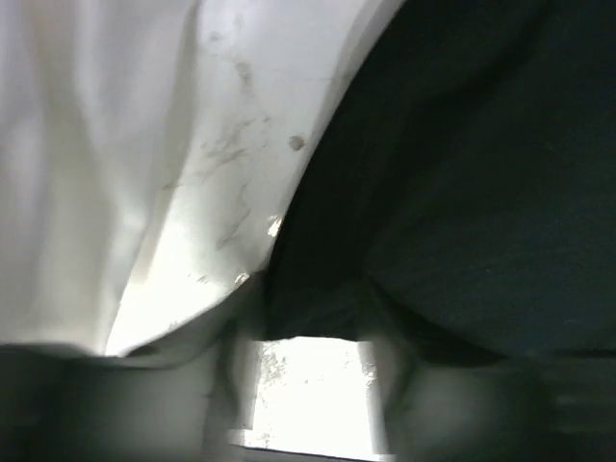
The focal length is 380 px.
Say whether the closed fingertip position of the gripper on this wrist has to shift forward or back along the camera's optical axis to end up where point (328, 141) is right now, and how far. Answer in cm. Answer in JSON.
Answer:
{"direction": "back", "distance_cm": 2.9}

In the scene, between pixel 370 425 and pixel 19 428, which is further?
pixel 370 425

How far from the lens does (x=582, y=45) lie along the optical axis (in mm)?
112

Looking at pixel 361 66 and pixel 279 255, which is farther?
pixel 279 255

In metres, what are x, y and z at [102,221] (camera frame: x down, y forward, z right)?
(-0.003, 0.093, -0.052)

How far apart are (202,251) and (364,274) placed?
64mm

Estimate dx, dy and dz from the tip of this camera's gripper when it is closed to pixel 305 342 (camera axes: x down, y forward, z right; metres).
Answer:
(0.033, 0.030, -0.002)

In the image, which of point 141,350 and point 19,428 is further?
point 141,350

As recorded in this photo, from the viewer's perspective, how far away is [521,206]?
0.477 ft

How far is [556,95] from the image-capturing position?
0.12m

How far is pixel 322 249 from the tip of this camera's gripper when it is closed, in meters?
0.01

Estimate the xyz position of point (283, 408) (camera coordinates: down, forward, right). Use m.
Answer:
(0.098, 0.210, -0.017)

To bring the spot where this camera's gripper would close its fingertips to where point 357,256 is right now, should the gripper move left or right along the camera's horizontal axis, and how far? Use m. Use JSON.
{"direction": "right", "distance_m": 0.019}

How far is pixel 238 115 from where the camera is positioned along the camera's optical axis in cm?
11.3

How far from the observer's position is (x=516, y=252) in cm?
15.9

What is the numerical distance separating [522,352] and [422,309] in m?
0.08

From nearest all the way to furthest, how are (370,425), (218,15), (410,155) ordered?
1. (218,15)
2. (410,155)
3. (370,425)

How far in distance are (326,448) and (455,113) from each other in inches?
8.71

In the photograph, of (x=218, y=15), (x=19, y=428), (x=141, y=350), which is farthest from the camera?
(x=218, y=15)

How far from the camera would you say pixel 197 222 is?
5.22 inches

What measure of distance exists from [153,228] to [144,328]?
5.3cm

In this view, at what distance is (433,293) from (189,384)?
0.12 m

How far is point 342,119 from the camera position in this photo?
0.12 metres

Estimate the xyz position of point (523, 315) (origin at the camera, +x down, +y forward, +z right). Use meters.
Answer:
(0.040, 0.184, 0.103)

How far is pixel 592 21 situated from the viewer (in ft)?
0.36

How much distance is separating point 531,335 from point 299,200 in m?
0.15

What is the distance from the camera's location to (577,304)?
185 mm
